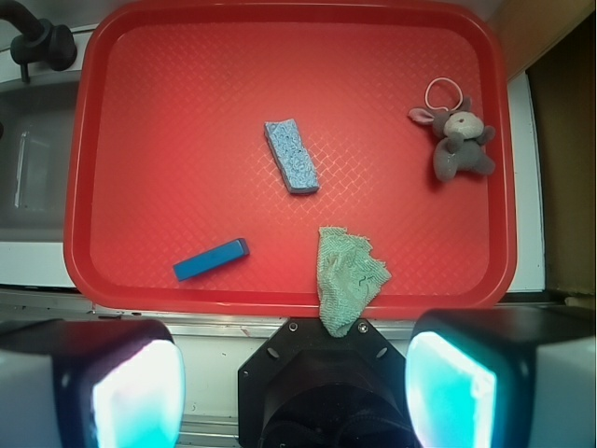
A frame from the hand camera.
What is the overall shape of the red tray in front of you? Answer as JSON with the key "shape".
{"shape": "rectangle with rounded corners"}
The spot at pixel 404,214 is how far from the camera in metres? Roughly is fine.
I'd say 0.29 m.
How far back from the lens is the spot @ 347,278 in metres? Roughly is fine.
Roughly 0.27 m from the viewpoint.
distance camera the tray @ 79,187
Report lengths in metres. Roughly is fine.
About 0.28 m.
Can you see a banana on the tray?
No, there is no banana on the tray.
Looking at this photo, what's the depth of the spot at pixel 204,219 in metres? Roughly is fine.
Approximately 0.29 m.
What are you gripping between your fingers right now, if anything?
Nothing
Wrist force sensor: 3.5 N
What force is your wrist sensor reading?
3.5 N
